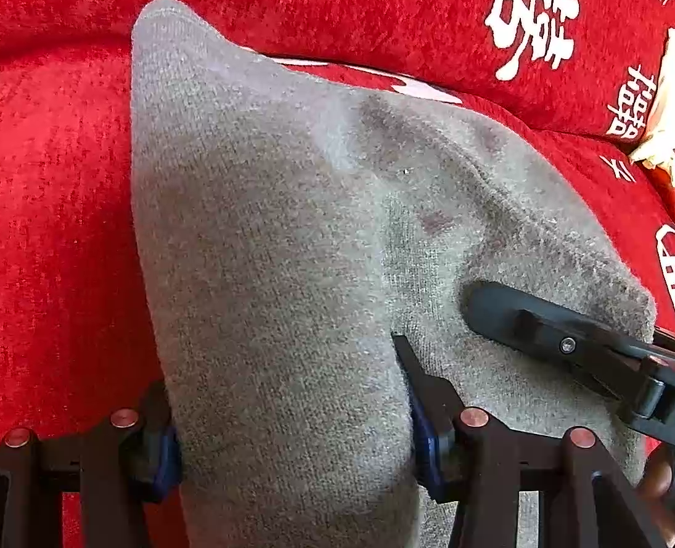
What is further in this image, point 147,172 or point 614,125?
point 614,125

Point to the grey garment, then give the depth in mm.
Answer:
(296,219), 101 mm

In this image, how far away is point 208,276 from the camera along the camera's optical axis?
9.2 centimetres

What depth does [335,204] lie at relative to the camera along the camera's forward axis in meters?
0.111

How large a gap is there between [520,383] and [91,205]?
8.54 inches

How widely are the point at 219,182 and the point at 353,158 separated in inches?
2.55

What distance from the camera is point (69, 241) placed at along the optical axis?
0.506 feet

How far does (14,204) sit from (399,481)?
22.0 cm

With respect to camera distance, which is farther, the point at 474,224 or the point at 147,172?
the point at 474,224

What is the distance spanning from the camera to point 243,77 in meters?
0.146

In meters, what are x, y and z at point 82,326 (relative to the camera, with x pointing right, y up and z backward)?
(-0.111, -0.025, -0.138)

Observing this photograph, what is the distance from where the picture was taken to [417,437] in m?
0.083

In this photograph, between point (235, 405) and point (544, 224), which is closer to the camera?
point (235, 405)

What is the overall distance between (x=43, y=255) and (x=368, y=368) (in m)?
0.163

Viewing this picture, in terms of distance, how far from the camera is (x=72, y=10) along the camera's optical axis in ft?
0.582

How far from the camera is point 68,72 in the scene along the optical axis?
0.214 metres

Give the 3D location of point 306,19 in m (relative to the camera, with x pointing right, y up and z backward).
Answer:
(-0.021, 0.208, -0.261)

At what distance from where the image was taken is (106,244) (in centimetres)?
16.1
